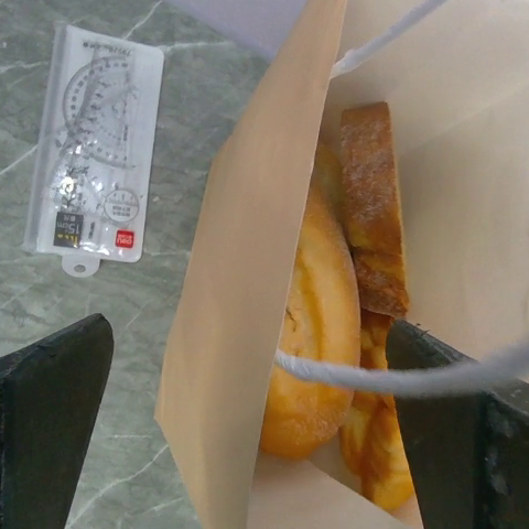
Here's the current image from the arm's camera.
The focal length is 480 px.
**Question:** Could you estimate how far the protractor is from the fingertips of the gripper? Roughly is fine.
**Answer:** Close to 27 centimetres.

**Question:** Do we move right or left to line up with the brown crusty slice?
**Answer:** Should be right.

